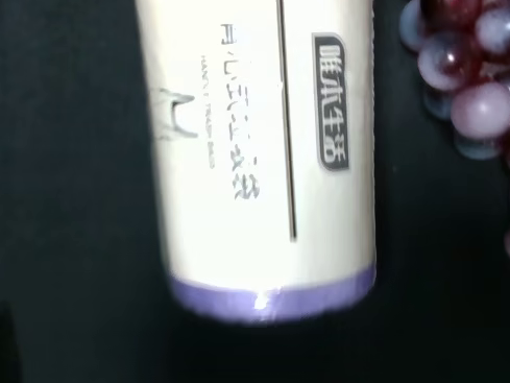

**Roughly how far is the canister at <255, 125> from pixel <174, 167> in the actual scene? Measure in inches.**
1.0

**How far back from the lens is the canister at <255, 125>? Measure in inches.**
6.2

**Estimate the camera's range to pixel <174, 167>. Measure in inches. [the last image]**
6.6

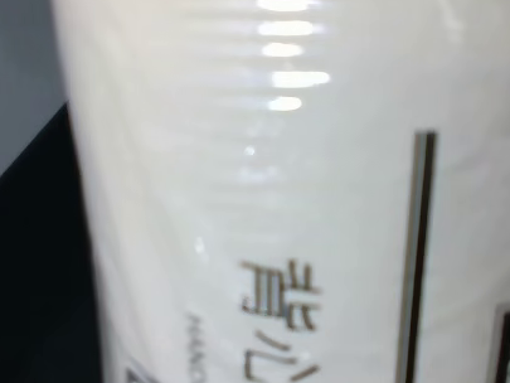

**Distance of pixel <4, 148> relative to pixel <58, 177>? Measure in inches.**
2.5

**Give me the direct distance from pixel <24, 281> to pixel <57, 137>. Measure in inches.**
4.8

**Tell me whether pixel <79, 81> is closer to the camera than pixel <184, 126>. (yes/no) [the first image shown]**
No

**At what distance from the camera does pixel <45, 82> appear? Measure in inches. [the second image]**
23.7

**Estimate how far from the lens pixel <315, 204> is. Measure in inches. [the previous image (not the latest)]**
6.4

